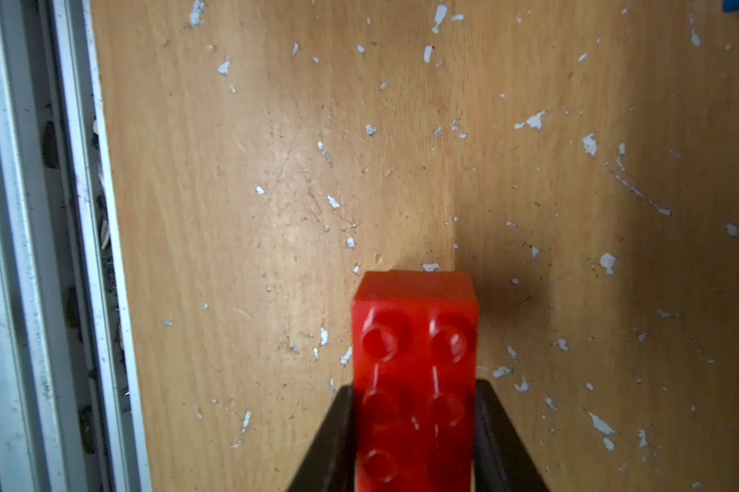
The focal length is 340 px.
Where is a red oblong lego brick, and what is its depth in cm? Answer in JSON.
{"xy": [415, 312], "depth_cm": 7.9}
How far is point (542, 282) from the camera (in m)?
0.157
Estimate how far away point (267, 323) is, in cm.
16.9
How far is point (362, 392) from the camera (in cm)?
8.1
